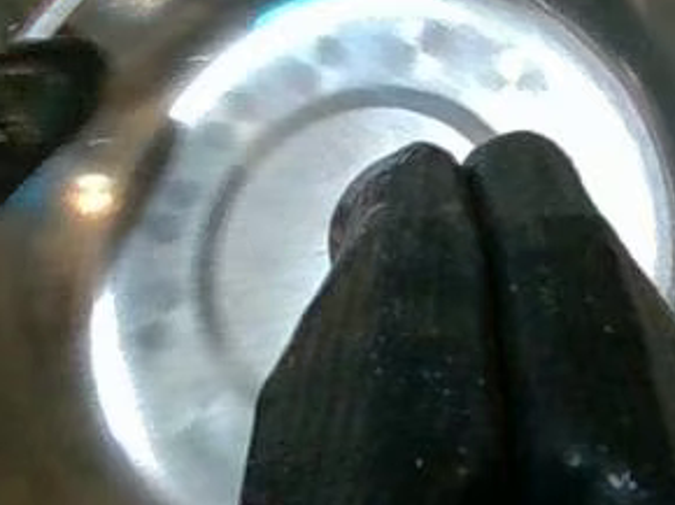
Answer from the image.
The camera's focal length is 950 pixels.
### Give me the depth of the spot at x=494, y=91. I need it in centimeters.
19.8 centimetres

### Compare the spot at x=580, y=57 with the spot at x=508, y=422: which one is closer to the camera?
the spot at x=508, y=422

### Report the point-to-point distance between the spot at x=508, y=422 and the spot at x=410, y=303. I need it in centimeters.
1.0 centimetres

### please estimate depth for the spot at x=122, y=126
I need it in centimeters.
23.0 centimetres

